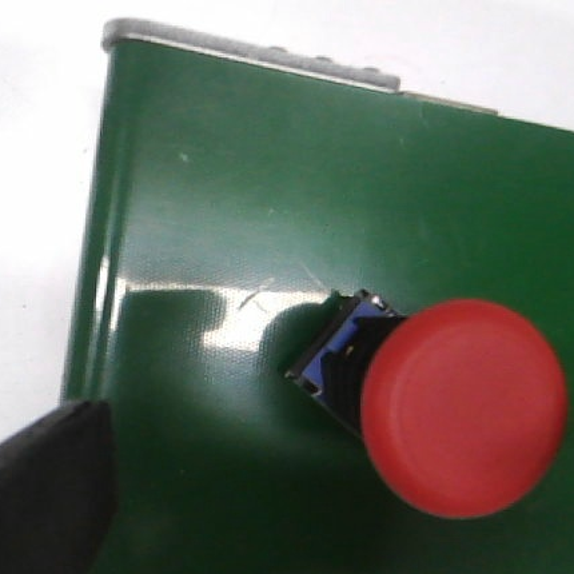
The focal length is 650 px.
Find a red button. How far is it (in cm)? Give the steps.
Pixel: (465, 406)
Edge pixels: (388, 484), (538, 334)
Apparent span = √((538 − 388)² + (484 − 334)²) = 212 px
Real span ≈ 3.8 cm
Distance from the camera = focal length × real span / apparent span = 650 × 3.8 / 212 = 11.7 cm
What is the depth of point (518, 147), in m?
0.199
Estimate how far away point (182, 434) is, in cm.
17.2
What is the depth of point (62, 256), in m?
0.231
